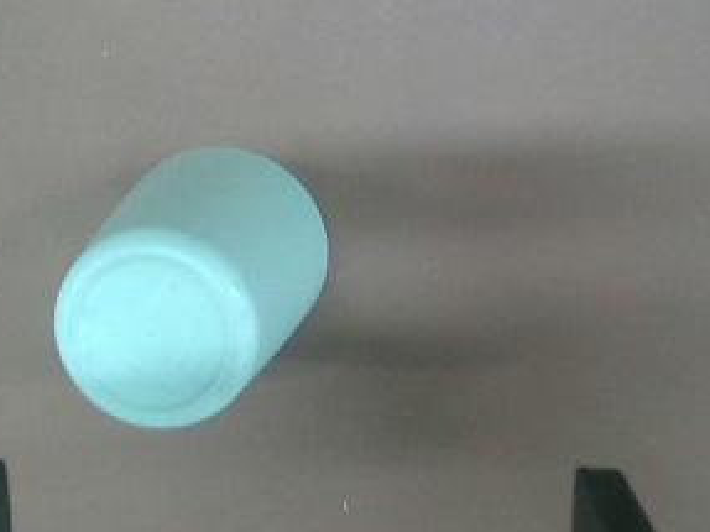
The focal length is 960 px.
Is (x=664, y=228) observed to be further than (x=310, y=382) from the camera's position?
No

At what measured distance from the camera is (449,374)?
1.128ft

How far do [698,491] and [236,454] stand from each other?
165 mm

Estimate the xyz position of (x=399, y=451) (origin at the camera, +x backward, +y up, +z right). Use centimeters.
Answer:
(-35.3, -6.5, 1.6)

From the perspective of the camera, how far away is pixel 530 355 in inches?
13.36

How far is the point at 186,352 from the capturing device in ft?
0.852

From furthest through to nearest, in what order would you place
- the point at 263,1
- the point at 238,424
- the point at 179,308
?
the point at 238,424
the point at 263,1
the point at 179,308

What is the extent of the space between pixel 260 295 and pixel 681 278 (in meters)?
0.151

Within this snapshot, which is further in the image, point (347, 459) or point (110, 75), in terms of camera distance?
point (347, 459)

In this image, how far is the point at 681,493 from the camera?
1.144 feet

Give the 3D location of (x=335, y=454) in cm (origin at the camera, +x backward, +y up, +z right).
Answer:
(-35.6, -6.6, -0.7)

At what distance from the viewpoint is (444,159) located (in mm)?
323

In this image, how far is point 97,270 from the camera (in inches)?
10.06

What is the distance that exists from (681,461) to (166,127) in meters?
0.214

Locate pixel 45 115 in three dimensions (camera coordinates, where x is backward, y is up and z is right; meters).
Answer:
(-0.330, 0.053, -0.108)

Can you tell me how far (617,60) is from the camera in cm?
30.9

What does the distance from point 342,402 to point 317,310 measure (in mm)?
35

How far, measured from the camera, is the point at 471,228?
329 mm

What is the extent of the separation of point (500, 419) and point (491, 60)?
0.126m

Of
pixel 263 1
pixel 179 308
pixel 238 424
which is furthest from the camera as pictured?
pixel 238 424

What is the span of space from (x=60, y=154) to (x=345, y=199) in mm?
101

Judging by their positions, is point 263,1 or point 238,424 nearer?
point 263,1

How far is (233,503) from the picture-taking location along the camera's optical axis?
1.197 ft
